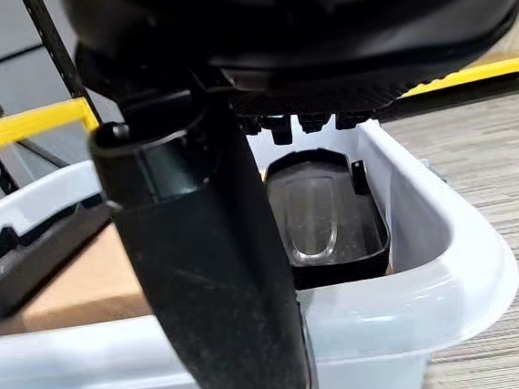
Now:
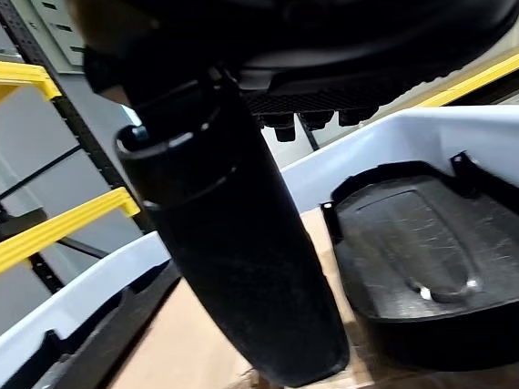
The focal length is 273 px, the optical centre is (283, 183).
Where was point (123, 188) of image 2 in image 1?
[84, 99]
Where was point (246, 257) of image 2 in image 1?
moved
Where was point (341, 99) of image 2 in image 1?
on the gripper
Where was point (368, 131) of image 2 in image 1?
hidden
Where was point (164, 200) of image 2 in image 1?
moved
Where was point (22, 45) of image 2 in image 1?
out of view
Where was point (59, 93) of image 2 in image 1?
out of view
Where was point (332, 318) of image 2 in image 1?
on the gripper
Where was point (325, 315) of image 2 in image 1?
on the gripper
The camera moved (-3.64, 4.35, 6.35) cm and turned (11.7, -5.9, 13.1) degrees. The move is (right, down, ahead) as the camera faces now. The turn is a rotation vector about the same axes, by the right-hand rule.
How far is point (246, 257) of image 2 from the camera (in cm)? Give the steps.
In image 1: it moved, so can't triangulate
Estimated depth: about 7.0 cm
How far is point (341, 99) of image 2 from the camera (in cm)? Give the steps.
In image 1: it moves with the camera, so can't triangulate
Estimated depth: about 7.7 cm
